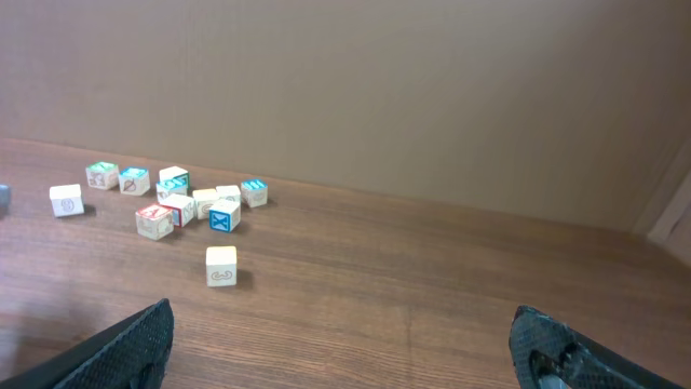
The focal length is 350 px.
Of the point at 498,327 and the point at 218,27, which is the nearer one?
the point at 498,327

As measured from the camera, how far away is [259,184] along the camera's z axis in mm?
535

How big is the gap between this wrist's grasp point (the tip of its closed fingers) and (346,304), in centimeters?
28.8

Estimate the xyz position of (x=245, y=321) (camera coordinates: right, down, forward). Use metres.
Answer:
(-0.092, 0.121, 0.331)

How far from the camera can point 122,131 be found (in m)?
0.627

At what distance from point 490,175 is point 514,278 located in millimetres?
216

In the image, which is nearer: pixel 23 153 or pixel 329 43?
pixel 329 43

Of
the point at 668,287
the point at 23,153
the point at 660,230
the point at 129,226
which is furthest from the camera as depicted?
the point at 660,230

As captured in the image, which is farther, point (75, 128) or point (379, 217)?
point (75, 128)

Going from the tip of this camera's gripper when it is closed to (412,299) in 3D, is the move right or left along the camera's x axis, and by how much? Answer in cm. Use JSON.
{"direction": "right", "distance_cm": 8.0}

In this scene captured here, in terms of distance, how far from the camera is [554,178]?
61.3 centimetres

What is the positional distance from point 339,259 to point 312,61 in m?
0.320

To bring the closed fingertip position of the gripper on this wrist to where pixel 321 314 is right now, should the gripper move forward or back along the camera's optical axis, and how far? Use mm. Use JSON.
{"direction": "forward", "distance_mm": 258}

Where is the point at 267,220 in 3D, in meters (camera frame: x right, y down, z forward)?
(-0.107, 0.039, 0.503)

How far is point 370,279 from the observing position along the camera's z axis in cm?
41.5

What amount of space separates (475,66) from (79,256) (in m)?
0.588

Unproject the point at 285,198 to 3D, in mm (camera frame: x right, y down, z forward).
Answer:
(-93, 8, 575)

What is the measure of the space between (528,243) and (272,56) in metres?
0.503

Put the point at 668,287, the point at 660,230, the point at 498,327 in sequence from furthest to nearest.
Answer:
the point at 660,230 > the point at 668,287 > the point at 498,327

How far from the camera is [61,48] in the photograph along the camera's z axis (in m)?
0.573

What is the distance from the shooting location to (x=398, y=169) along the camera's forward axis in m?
0.625

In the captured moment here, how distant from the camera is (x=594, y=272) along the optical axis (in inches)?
19.73

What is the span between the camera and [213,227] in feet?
1.522

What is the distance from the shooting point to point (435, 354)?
32.6cm

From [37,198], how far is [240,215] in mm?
277

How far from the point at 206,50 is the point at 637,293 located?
0.723 metres

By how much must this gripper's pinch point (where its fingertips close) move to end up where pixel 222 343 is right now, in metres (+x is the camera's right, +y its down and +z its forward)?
(-0.105, 0.097, 0.211)
